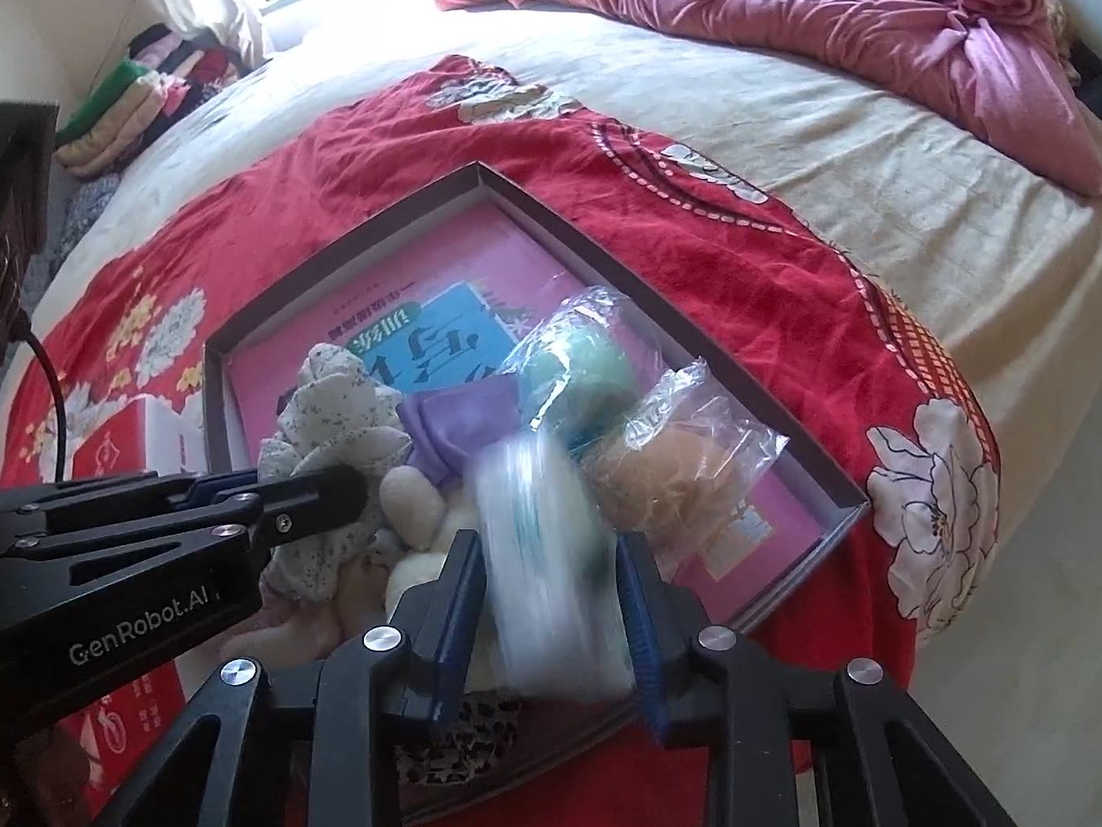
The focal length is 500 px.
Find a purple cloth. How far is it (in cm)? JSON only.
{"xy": [452, 423], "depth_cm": 15.0}
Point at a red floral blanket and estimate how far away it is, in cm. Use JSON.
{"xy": [824, 337], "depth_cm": 20.8}
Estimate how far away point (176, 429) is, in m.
0.198
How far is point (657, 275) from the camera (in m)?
0.251
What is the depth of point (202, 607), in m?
0.073
